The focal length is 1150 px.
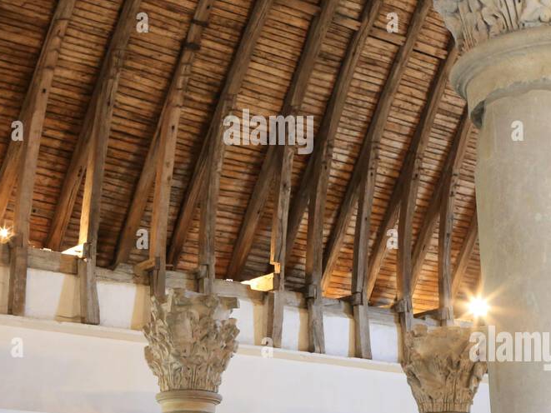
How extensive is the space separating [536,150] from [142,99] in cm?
1022

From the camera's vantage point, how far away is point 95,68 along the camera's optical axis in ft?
43.4

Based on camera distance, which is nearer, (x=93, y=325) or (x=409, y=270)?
(x=93, y=325)

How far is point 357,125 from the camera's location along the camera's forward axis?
49.2 ft

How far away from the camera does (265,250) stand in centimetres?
1533

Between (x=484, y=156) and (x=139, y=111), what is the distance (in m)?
10.1

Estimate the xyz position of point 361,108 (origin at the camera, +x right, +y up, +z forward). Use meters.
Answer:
(1.12, 1.27, 14.89)

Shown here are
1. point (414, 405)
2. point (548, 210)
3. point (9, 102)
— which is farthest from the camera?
point (414, 405)

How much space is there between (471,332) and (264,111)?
448 cm

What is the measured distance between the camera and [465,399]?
11185 mm

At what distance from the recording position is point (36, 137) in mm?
12513

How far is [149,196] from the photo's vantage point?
13.9 metres

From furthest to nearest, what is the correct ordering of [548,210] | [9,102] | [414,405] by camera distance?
[414,405], [9,102], [548,210]

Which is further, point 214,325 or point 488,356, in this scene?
point 214,325

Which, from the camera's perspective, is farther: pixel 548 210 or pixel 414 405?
pixel 414 405

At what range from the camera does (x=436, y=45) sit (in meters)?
14.9

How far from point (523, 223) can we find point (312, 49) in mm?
10283

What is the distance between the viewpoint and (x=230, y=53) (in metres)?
13.8

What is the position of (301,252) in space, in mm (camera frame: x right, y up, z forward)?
(350, -626, 15584)

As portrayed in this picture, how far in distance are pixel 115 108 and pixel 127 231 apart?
4.91 ft

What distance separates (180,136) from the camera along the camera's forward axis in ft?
46.2

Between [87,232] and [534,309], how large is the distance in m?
9.87

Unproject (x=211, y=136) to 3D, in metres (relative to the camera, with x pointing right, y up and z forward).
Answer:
(-0.78, 0.85, 13.88)
